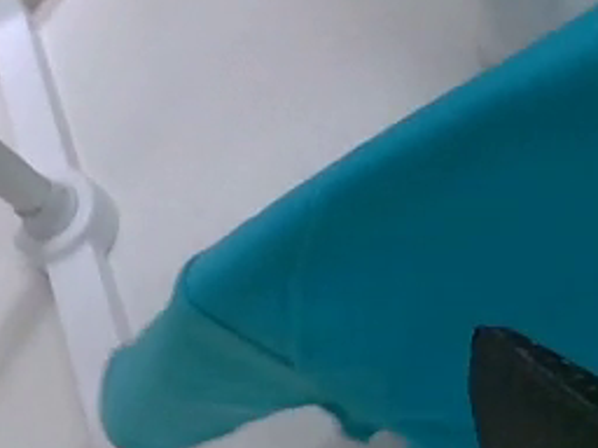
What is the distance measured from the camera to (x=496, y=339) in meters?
0.140

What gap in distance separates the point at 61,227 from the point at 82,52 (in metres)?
0.148

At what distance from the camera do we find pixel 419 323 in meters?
0.251

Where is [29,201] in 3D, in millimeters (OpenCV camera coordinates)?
(-146, -12, 483)

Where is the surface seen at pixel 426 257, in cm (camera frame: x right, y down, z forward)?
(3.1, 0.9, 23.0)

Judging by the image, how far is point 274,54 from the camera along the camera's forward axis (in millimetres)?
539

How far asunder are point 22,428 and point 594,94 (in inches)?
15.59

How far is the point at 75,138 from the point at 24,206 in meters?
0.092

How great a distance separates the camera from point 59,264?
0.503 metres

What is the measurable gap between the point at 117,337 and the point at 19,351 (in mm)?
76

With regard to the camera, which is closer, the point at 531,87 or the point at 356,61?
the point at 531,87

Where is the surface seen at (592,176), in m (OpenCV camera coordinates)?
(0.066, -0.011, 0.212)

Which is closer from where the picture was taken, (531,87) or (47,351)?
(531,87)

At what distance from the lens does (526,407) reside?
124 mm

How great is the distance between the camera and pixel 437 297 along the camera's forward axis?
243 mm

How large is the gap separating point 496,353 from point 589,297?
12.7 centimetres

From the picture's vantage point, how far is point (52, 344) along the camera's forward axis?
50.8 cm

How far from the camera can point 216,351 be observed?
256 mm

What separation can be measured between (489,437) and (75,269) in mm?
388

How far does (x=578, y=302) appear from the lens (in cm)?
25.7
